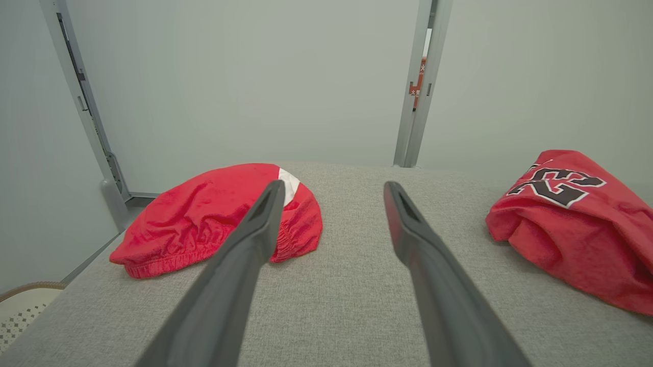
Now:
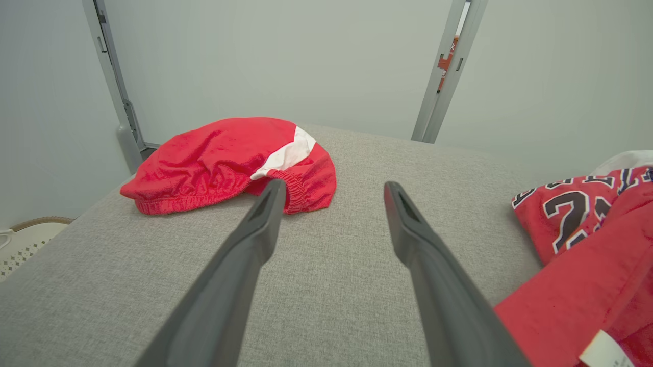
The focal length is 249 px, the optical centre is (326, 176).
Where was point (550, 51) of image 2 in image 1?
[509, 69]
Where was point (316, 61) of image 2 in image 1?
[294, 99]
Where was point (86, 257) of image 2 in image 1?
[78, 331]
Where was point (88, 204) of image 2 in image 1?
[74, 263]
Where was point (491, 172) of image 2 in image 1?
[469, 192]
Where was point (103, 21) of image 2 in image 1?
[82, 79]
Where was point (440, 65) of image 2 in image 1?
[411, 92]
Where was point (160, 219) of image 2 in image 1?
[151, 282]
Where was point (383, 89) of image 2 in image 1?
[360, 118]
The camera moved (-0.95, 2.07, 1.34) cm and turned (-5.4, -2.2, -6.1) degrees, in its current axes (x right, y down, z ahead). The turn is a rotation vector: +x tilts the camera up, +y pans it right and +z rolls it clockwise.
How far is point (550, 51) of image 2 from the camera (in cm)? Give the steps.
Match in image 1: (509, 69)
Lens distortion: too large to triangulate
Depth ≈ 60.3 cm
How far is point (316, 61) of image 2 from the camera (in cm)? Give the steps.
Match in image 1: (294, 99)
Lens distortion: small
Without the rotation = (294, 99) rotated by (5.4, 2.2, 6.1) degrees = (313, 70)
Parallax in y = 70 - 61 = 9 px, too small to triangulate
Depth ≈ 69.2 cm
